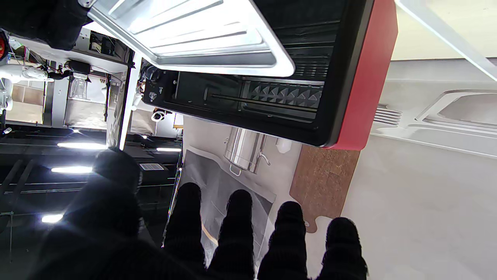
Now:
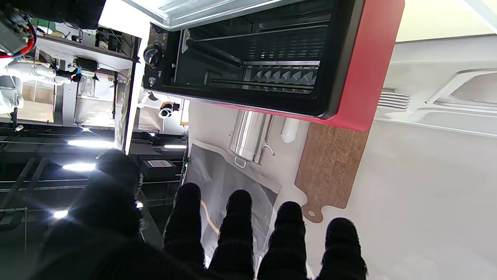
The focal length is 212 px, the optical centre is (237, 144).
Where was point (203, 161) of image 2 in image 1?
[197, 167]
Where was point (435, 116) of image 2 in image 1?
[425, 133]
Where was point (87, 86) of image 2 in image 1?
[79, 89]
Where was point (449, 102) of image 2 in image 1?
[437, 120]
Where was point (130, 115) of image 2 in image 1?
[124, 119]
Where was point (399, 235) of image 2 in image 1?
[390, 247]
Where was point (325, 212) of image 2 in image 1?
[320, 223]
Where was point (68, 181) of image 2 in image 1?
[56, 184]
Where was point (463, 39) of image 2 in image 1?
[450, 61]
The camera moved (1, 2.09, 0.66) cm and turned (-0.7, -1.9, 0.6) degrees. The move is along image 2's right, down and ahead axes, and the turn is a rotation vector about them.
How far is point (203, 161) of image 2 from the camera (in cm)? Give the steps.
Match in image 1: (197, 167)
Lens distortion: small
With the camera's turn undone = (197, 167) rotated by (0.7, 1.9, -0.6) degrees = (205, 165)
Shift in y = 165 − 161 = 4 px, too small to triangulate
Estimated depth ≈ 95.6 cm
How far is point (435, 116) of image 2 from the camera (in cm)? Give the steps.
Match in image 1: (425, 133)
Lens distortion: small
With the camera's turn undone = (425, 133) rotated by (0.7, 1.9, -0.6) degrees = (438, 128)
Shift in y = 128 − 116 = 12 px
Pixels from centre = 128 − 144 = -16 px
Depth = (focal length × move down − pixels from centre × move ahead) ÷ shift = (212 × 2.09 − (-16) × 0.66) ÷ 12 = (443.08 − (-10.56)) ÷ 12 = 453.64 ÷ 12 = 37.8 cm
